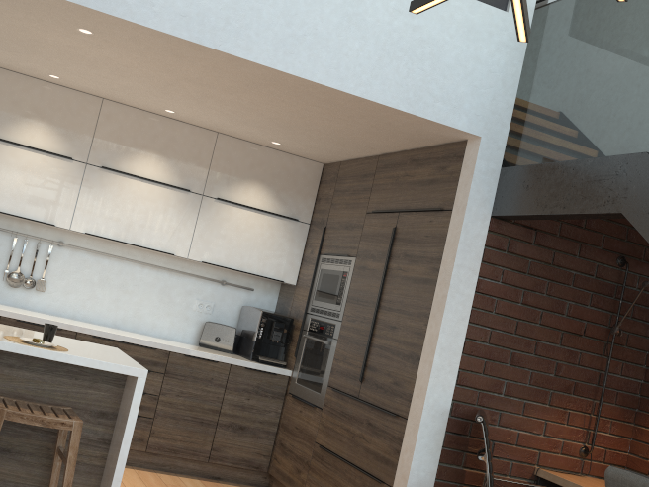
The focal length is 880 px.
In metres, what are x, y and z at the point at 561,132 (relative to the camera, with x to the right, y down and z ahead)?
(1.18, -0.56, 4.47)

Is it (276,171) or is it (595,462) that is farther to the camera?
(276,171)

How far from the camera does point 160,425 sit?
591 centimetres

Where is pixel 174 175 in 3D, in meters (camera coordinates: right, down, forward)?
(-1.07, -0.48, 6.19)

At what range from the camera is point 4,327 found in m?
4.41

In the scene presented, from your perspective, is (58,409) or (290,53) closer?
(58,409)

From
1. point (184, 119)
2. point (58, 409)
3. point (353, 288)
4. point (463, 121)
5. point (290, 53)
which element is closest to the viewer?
point (58, 409)

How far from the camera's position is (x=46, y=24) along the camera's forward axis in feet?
14.3

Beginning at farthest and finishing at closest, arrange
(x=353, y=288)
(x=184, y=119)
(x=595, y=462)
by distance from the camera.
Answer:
(x=184, y=119) > (x=353, y=288) > (x=595, y=462)

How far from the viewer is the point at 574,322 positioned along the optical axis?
197 inches

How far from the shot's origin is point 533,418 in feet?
16.1

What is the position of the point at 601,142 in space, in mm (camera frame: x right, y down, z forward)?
(1282, -474, 4189)

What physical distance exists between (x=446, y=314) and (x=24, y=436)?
221 cm

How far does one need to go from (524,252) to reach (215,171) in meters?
2.43

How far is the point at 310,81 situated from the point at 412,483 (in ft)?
6.96

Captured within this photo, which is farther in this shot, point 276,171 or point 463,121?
point 276,171

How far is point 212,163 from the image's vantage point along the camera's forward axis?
6.30 meters

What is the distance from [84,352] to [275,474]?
2.39 meters

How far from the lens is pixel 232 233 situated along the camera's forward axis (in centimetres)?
637

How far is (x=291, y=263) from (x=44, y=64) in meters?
2.32

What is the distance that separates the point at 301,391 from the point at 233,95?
2159 millimetres

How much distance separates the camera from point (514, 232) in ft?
15.9

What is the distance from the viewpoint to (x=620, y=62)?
13.8 ft
